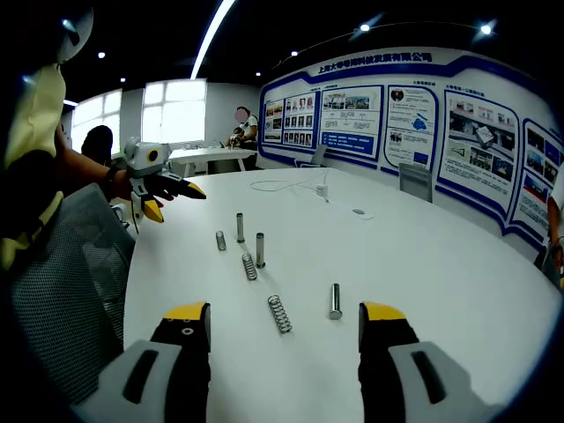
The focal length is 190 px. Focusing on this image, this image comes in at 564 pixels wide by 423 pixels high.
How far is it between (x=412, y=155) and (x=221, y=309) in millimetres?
2269

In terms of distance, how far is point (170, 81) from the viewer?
2.86m

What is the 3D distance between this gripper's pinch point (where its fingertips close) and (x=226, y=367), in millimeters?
108

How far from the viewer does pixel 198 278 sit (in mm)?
249

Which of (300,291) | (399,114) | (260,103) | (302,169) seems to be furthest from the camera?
(260,103)

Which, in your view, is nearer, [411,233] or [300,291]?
[300,291]

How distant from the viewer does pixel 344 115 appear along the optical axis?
7.662 ft

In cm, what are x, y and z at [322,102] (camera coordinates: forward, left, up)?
(261.6, -60.6, 191.2)

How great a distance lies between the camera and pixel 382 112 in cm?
181.1

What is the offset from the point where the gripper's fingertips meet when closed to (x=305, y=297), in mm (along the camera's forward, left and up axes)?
(111, -23, -46)

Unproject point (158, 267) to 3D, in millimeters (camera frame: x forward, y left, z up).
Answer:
(254, 216, -84)

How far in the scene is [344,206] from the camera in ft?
1.91

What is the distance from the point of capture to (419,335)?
15.9cm

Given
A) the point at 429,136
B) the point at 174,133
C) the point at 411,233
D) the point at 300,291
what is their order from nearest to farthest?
the point at 300,291 → the point at 411,233 → the point at 429,136 → the point at 174,133

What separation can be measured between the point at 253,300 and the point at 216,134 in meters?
4.76

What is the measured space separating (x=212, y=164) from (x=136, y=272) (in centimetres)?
317.1

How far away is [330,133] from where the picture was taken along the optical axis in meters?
2.67

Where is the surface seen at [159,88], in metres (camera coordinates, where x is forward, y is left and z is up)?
(2.777, 2.949, 3.026)

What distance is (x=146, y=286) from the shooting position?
21.1cm

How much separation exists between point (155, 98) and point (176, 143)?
1.34 metres

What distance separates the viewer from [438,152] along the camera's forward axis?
4.516 feet

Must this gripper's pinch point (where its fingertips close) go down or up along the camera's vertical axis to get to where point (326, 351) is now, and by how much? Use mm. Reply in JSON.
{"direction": "down", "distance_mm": 83}

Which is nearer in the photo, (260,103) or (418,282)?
(418,282)

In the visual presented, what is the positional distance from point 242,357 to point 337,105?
3017 mm

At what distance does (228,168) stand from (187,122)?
2.27m

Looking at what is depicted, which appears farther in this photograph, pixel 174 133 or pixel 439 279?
pixel 174 133

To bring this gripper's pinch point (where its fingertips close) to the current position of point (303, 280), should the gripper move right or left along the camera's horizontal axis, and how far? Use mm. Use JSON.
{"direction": "right", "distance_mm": 23}
